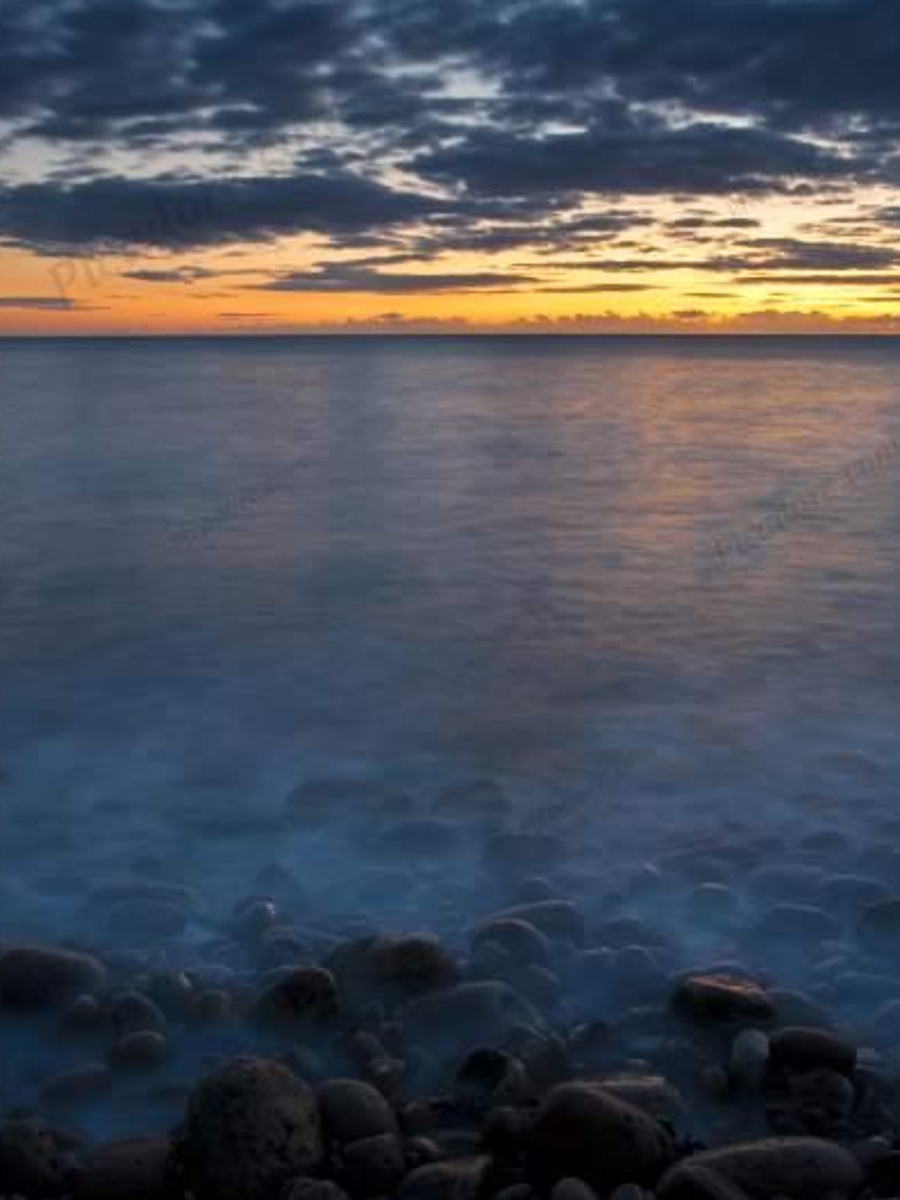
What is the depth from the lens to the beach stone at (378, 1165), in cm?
327.5
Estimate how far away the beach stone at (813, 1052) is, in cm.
377.1
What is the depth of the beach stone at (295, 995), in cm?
416.8
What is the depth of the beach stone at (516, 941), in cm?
464.8
